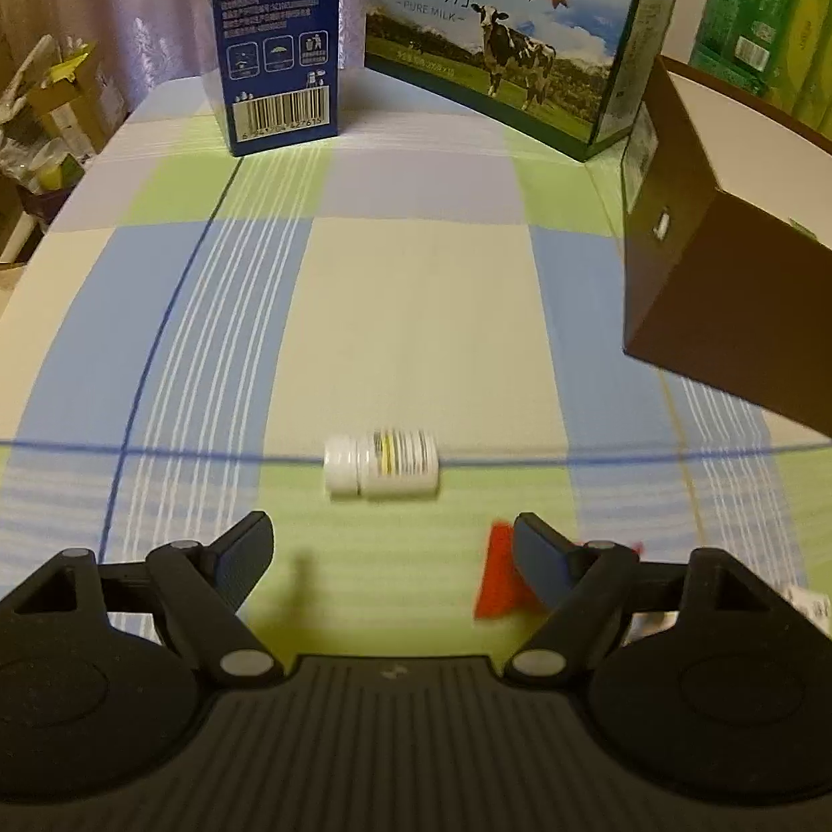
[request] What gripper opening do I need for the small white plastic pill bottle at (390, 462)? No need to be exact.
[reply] I'd put it at 3 cm.
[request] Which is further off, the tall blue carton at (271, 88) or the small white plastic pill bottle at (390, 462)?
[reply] That would be the tall blue carton.
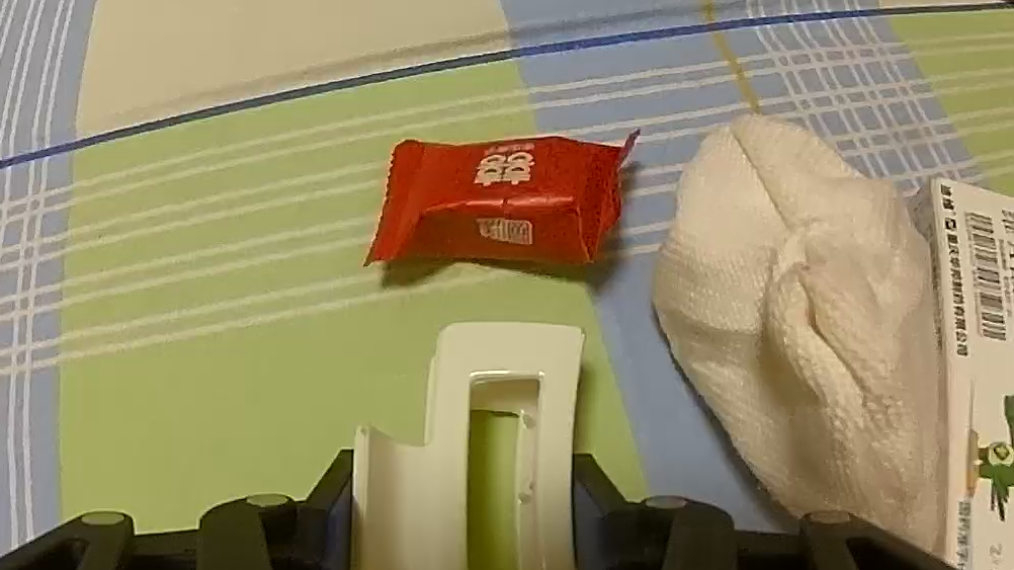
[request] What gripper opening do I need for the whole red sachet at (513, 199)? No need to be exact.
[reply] I'd put it at 3 cm.
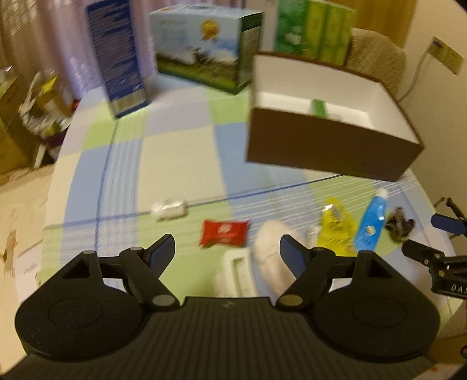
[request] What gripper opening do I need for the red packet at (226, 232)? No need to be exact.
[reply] I'd put it at 3 cm.
